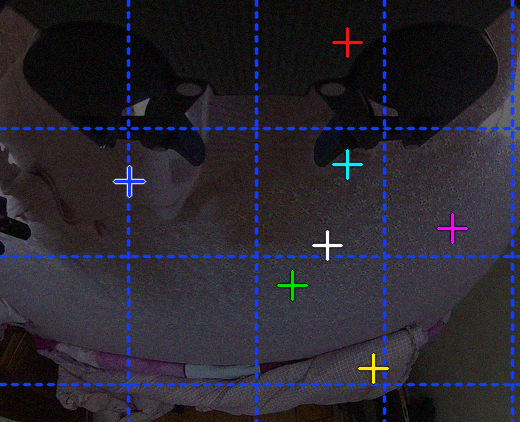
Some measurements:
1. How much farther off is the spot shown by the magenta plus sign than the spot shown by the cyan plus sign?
The gap is 0.08 meters.
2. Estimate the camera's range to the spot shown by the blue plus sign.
Roughly 0.23 meters from the viewpoint.
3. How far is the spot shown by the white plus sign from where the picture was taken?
It's about 0.32 meters away.
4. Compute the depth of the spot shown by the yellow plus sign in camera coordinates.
Estimated at 0.60 meters.
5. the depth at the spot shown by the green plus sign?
Roughly 0.39 meters.
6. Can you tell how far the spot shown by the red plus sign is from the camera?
Its depth is about 0.04 meters.
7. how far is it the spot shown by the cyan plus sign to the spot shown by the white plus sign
My estimate is 0.13 meters.
